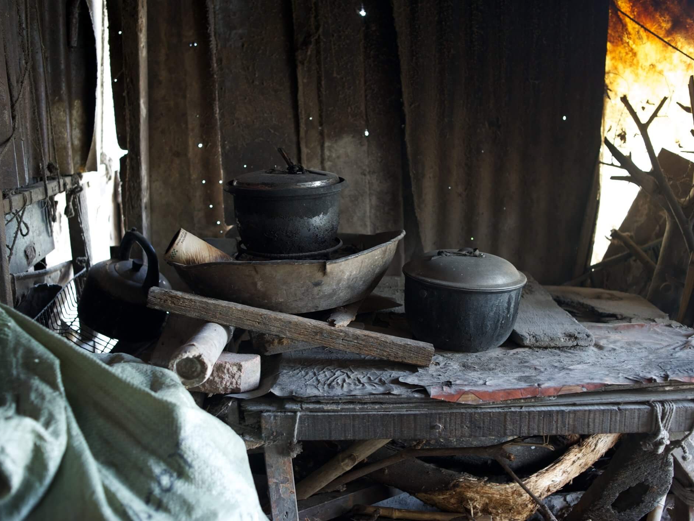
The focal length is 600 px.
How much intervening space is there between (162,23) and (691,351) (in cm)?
343

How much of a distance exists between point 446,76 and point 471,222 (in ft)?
3.31

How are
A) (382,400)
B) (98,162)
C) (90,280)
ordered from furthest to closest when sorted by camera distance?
(98,162)
(90,280)
(382,400)

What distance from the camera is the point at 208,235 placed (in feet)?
13.2

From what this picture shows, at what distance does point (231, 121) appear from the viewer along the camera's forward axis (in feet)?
12.8

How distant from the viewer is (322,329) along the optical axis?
2.24 metres

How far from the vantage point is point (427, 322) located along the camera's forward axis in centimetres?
250

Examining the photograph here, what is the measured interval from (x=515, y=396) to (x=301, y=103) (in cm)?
244

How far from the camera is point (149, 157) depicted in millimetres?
3867

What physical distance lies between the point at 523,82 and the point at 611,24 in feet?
2.21

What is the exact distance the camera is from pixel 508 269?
246 cm

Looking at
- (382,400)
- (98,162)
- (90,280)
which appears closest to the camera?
(382,400)

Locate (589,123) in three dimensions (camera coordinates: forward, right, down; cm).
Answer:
(405, 164, -93)

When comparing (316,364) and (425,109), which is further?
(425,109)

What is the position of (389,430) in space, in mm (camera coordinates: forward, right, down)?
(2270, 161, 646)

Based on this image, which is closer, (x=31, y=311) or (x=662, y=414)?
(x=662, y=414)

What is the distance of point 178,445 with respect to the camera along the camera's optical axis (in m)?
1.25

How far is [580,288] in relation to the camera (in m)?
3.85

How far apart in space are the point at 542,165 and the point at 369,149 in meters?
1.20

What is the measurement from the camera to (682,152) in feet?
12.9

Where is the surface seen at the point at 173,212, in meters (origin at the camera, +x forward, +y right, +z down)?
(3.97, -1.16, -0.32)

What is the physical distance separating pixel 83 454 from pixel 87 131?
8.35 ft
